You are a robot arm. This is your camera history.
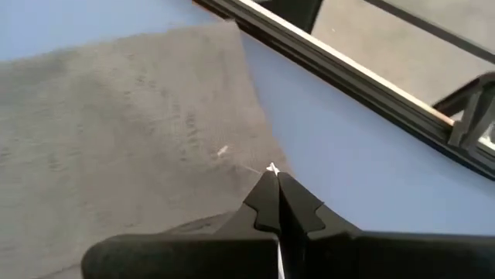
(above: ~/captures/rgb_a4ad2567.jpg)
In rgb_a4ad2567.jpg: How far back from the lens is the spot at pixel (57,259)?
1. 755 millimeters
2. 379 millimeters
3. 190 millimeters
3
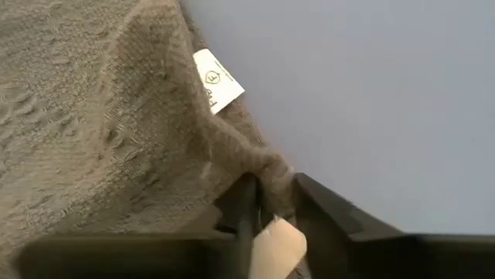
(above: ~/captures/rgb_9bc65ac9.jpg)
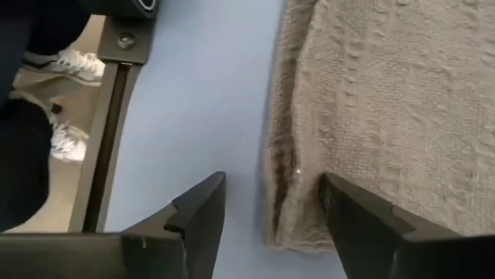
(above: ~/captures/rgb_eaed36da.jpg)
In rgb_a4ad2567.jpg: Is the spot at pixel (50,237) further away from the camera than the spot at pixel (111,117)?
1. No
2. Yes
1
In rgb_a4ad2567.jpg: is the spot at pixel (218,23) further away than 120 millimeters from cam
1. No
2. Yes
2
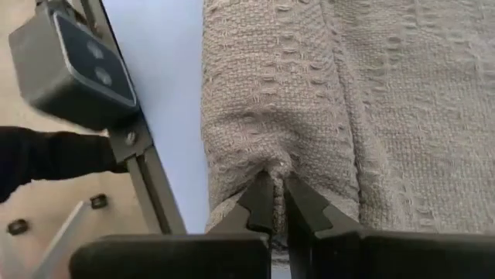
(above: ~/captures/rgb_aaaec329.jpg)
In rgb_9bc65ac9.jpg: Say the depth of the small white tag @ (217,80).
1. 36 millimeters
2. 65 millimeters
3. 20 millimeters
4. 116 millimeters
4
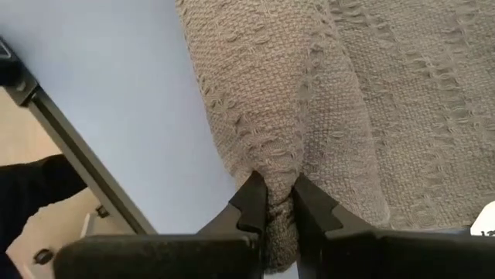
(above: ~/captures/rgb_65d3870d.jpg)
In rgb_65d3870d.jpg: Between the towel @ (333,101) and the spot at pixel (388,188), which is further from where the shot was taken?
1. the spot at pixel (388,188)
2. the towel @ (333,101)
1
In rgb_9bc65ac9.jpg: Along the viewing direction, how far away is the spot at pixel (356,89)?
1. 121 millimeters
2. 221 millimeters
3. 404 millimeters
1
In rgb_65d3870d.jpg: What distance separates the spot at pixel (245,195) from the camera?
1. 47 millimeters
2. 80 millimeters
2
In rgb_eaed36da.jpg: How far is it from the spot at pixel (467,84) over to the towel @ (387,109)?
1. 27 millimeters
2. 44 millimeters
2
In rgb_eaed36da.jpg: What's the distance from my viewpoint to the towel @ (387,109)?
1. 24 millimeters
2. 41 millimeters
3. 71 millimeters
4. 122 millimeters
4
